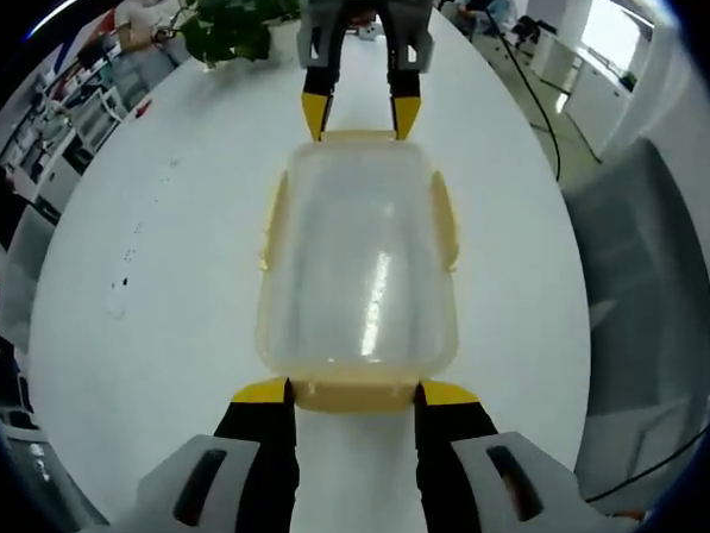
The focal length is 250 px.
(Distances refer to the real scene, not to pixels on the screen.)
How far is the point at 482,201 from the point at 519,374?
7.50 inches

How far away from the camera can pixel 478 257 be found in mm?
232

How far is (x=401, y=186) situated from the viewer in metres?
0.221

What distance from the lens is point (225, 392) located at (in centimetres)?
19.2

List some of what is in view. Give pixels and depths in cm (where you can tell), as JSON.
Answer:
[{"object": "white round table", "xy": [170, 250], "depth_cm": 25.3}, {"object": "near-end latch", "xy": [355, 394], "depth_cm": 10.8}, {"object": "far-end latch", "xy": [358, 132]}]

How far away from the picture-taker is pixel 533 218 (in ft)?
0.814

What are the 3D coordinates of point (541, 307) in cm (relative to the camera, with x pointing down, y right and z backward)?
(4.3, 19.4, -20.8)

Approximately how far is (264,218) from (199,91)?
533 mm

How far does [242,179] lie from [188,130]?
0.245 metres

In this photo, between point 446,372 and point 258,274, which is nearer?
point 446,372

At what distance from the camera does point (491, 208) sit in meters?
0.254

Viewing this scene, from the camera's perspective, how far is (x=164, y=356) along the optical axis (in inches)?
8.03

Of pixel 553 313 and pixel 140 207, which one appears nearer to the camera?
pixel 553 313

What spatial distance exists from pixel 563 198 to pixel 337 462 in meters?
0.422

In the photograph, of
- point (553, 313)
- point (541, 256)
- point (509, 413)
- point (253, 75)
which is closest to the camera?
point (509, 413)

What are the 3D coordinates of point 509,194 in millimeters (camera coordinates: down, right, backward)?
(-88, 192, -262)

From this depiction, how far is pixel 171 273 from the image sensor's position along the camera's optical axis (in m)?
0.241

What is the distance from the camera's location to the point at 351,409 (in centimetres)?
11.0
